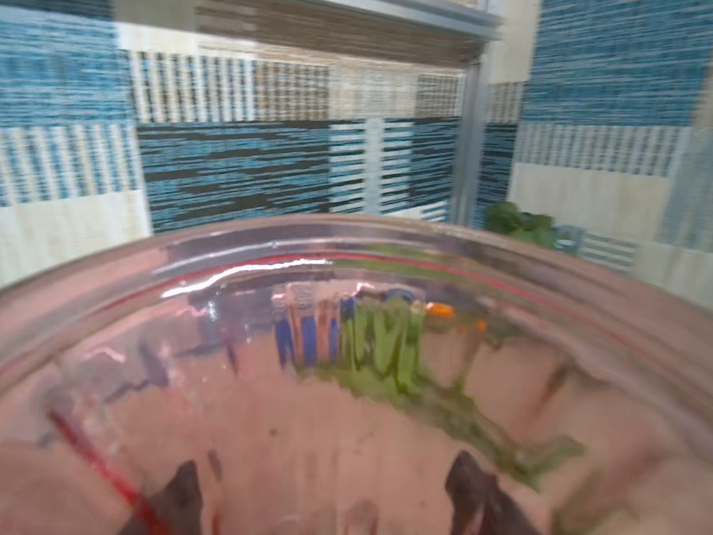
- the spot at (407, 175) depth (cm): 64.2
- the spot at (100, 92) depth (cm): 31.9
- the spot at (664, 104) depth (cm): 51.0
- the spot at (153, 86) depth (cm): 34.7
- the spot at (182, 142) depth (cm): 38.0
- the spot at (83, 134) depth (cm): 31.9
